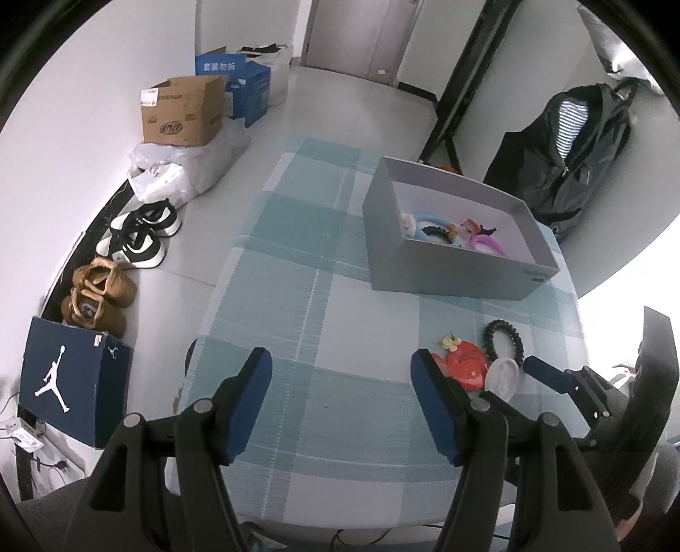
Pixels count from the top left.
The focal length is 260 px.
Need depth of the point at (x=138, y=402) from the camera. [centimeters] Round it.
43 centimeters from the camera.

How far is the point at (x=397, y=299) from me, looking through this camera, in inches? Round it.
8 inches or so.

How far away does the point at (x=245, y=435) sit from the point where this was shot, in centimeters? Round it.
Roughly 7 centimeters.

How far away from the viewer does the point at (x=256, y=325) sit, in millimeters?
Depth: 169 millimeters.

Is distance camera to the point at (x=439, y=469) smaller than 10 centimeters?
no

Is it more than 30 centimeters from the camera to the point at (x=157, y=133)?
yes

